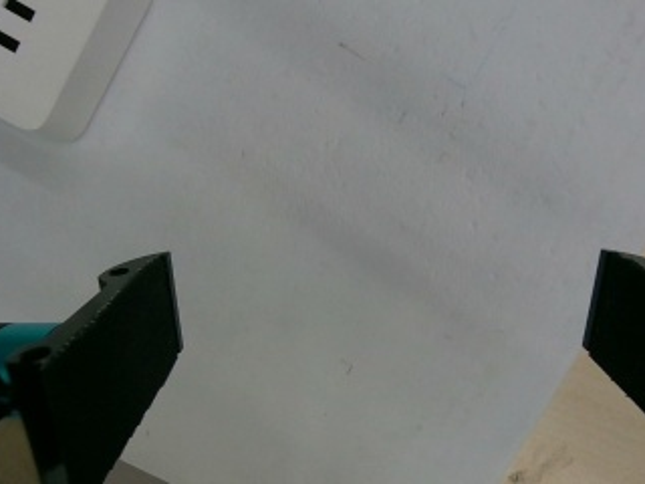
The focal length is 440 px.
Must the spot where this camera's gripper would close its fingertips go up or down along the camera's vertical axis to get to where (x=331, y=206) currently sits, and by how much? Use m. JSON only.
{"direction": "up", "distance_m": 0.024}

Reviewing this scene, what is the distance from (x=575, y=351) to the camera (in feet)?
0.739

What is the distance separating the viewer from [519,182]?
21.6cm

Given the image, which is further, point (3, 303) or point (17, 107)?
point (3, 303)

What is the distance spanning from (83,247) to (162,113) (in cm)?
7.6

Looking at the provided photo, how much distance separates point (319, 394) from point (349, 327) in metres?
0.038

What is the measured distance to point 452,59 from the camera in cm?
21.0

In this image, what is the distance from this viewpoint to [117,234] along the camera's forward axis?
217 millimetres

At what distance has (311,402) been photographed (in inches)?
8.90

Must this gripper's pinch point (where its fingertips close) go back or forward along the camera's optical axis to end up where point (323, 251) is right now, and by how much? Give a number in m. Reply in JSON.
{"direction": "forward", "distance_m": 0.107}

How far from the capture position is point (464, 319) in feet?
0.731

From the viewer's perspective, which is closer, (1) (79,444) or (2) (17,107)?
(1) (79,444)

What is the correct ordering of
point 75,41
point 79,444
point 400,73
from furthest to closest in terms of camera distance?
point 400,73, point 75,41, point 79,444

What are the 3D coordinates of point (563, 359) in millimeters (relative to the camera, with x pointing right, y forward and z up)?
(126, 225, -62)

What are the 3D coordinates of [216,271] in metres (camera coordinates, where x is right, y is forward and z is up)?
(-0.052, 0.219, -0.014)

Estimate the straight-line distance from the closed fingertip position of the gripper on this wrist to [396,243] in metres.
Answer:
0.110

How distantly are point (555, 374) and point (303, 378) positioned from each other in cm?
13.2

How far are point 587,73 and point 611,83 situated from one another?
0.013 meters

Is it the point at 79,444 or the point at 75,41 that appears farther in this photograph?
the point at 75,41

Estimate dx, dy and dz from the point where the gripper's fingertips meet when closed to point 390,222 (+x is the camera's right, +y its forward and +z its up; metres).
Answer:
(0.022, 0.105, 0.016)

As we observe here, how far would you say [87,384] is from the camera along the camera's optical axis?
0.069 m

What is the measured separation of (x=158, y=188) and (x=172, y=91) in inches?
1.84

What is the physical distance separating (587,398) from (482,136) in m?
0.164

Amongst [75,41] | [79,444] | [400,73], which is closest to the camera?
[79,444]

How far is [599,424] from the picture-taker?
0.249 meters

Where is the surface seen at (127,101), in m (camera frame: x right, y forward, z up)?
(-0.093, 0.211, 0.067)

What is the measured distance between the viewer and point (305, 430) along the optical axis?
0.747ft
